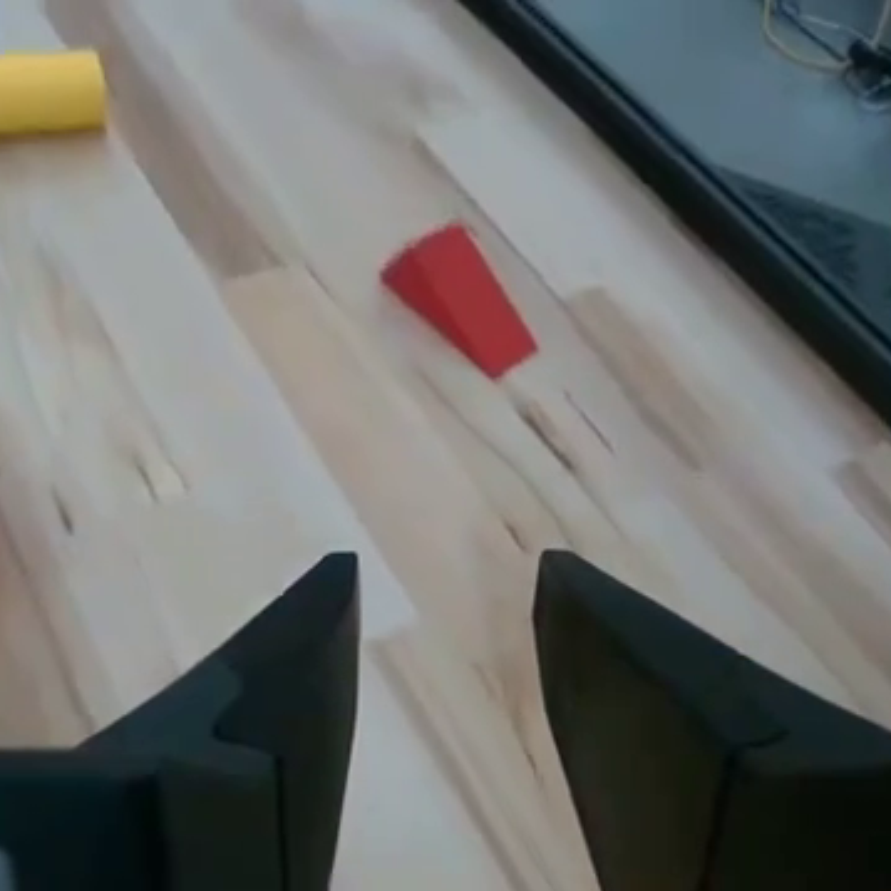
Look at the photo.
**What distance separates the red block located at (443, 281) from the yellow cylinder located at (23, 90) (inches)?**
7.1

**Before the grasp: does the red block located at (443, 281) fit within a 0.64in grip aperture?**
No

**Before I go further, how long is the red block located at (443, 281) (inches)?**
2.3

